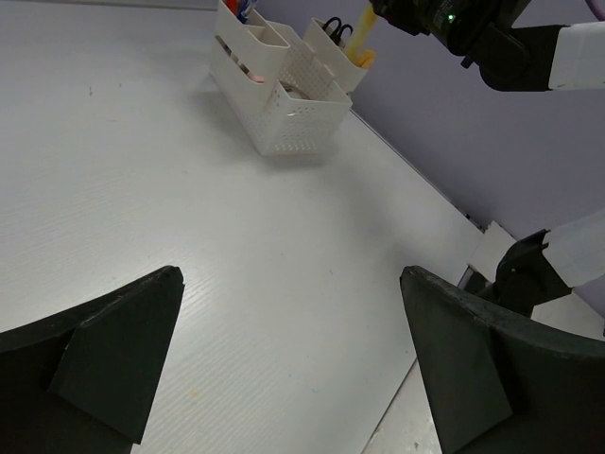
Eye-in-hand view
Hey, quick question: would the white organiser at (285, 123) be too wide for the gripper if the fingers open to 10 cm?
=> Yes
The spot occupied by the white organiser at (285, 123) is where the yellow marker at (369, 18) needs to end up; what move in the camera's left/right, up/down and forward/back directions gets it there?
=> Left: 11.6 cm, down: 14.9 cm and back: 0.7 cm
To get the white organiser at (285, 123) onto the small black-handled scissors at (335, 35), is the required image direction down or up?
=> Up
